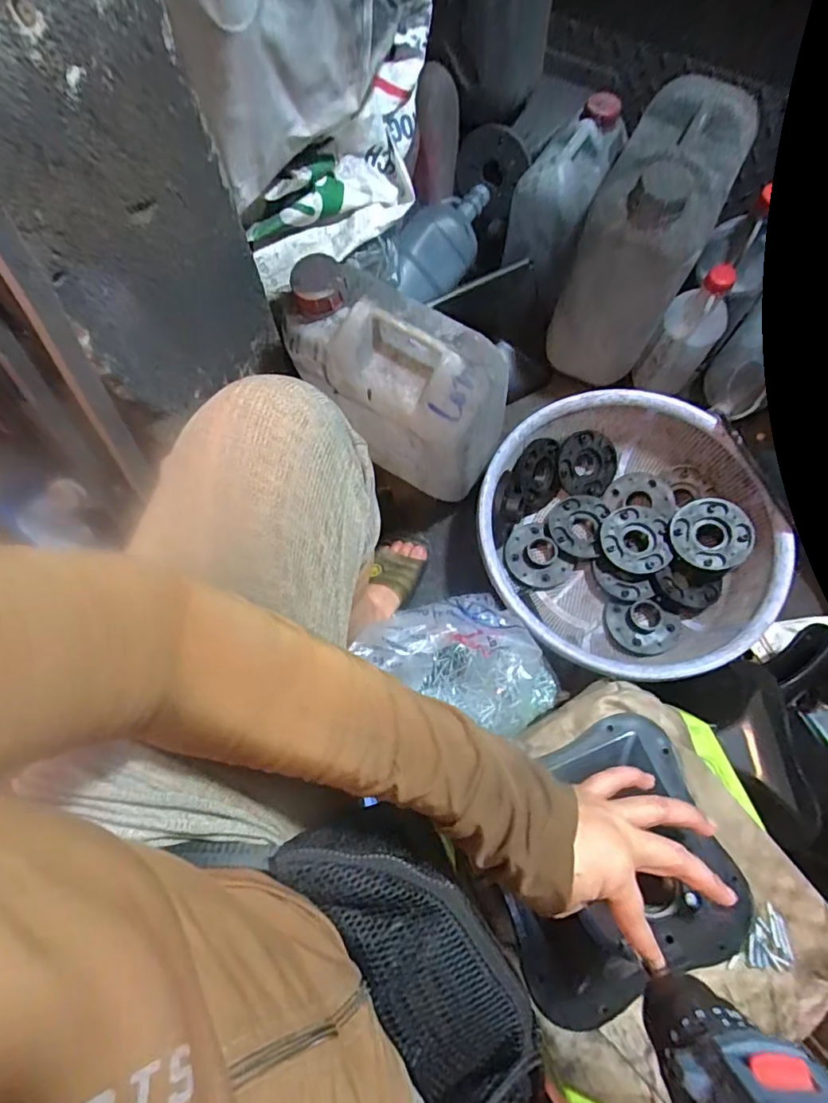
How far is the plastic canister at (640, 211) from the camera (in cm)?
74.2
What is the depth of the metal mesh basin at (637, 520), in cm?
73.2
